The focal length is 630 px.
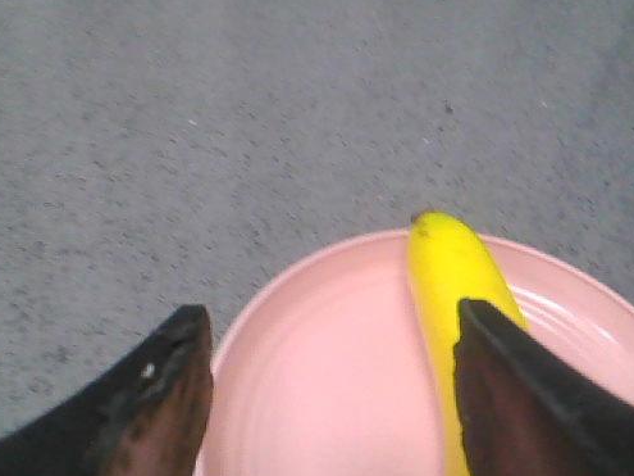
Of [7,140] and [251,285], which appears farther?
[7,140]

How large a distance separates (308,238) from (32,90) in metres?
0.221

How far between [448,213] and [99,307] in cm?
19.6

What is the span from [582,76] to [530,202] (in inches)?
6.96

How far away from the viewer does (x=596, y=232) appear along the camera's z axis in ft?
1.202

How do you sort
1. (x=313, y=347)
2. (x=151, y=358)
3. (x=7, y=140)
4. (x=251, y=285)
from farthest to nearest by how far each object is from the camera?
(x=7, y=140), (x=251, y=285), (x=313, y=347), (x=151, y=358)

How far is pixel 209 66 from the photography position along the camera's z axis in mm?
460

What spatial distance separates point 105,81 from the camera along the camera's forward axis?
17.09 inches

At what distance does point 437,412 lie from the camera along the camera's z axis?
0.275 m

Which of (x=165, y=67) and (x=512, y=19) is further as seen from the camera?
(x=512, y=19)

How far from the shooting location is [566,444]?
69 mm

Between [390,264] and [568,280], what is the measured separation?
3.31 inches

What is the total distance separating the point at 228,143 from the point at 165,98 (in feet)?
0.213

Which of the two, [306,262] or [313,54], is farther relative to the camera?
[313,54]

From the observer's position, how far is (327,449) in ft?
0.853

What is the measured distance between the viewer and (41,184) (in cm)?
35.9

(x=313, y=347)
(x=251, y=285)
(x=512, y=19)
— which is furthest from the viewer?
(x=512, y=19)

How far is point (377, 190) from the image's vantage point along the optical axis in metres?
0.377

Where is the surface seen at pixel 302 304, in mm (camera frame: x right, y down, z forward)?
(-6, 31, 294)

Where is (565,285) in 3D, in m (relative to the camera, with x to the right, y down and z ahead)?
(0.118, 0.022, 0.300)

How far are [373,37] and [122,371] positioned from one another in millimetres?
469

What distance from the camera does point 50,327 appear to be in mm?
294

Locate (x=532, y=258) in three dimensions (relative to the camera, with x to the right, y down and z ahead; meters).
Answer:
(0.105, 0.010, 0.307)
